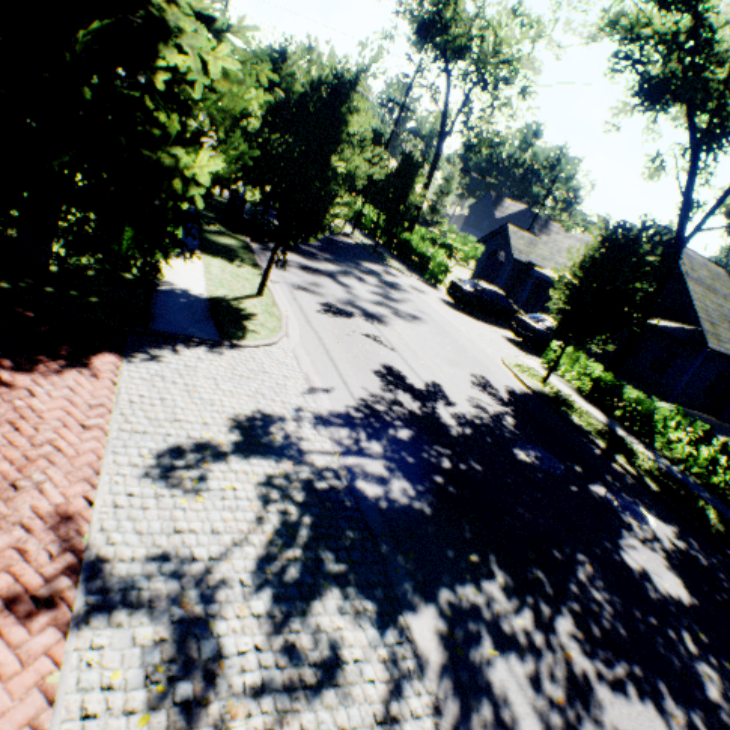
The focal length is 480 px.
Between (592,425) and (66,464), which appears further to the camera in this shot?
(592,425)

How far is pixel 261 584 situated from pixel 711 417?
30.1 m

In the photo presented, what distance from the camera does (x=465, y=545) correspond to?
7.08m

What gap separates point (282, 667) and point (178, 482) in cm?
253

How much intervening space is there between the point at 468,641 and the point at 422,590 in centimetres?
75

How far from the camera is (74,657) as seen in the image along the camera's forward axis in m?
3.81

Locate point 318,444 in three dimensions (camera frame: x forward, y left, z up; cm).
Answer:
(790, 75, -131)

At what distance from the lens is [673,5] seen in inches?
551

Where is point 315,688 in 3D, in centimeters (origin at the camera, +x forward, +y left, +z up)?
(425, 43, -283)

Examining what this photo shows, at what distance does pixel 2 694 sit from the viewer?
341cm

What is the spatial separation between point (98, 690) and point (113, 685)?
0.10 meters

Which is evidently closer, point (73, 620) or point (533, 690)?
point (73, 620)

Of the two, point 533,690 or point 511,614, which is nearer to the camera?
point 533,690

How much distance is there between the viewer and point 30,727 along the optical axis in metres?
3.33

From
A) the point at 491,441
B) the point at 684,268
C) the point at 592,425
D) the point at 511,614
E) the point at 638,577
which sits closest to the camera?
the point at 511,614

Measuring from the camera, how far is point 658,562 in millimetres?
9022

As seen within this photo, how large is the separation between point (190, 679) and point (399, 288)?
2110cm

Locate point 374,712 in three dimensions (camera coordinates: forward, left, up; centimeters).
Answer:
(428, -9, -307)

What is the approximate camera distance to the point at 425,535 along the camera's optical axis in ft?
22.7

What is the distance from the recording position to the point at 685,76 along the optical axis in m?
15.9

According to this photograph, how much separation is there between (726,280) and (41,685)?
35.9 metres

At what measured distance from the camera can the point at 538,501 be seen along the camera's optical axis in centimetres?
925

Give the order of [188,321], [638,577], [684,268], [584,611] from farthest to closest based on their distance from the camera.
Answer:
[684,268], [188,321], [638,577], [584,611]
